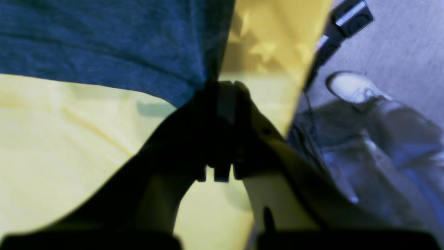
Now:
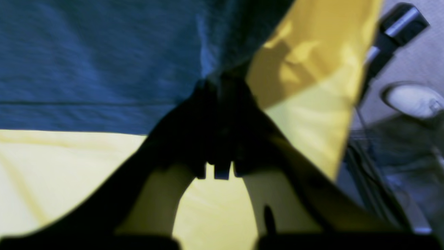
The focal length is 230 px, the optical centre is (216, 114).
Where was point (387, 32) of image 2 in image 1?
[337, 22]
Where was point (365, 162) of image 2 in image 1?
[308, 142]
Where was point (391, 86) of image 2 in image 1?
[334, 74]
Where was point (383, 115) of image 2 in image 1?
[325, 99]
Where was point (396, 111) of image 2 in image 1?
[335, 97]
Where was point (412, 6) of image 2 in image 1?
[361, 0]
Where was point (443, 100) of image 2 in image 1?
[375, 88]
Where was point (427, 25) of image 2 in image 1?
[372, 19]
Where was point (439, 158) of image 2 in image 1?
[366, 139]
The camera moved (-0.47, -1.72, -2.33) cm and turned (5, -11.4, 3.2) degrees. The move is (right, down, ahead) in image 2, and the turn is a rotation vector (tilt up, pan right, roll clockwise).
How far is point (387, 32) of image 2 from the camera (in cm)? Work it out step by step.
In image 1: (337, 22)
Lens distortion: small
Corrected for the turn = (337, 22) rotated by (-5, 11.4, -3.2) degrees = (392, 25)
Disparity in y = 25 - 32 = -7 px, too small to triangulate
Depth ~ 79.6 cm
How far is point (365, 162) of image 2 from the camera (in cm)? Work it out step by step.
In image 1: (308, 142)
Lens distortion: small
Corrected for the turn = (308, 142) rotated by (-5, 11.4, -3.2) degrees = (371, 160)
Disparity in x = 371 - 365 = 6 px, too small to triangulate
Depth ~ 82.7 cm
